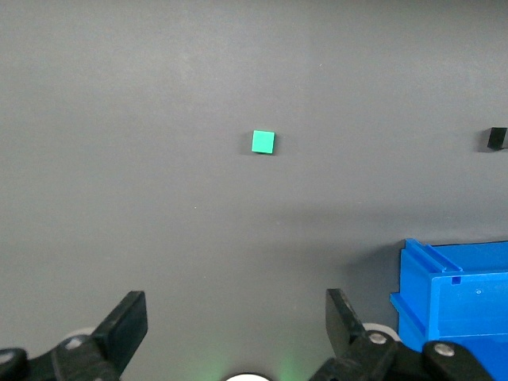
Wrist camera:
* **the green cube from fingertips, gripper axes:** 2.2 centimetres to the right / 12.3 centimetres up / 37.2 centimetres forward.
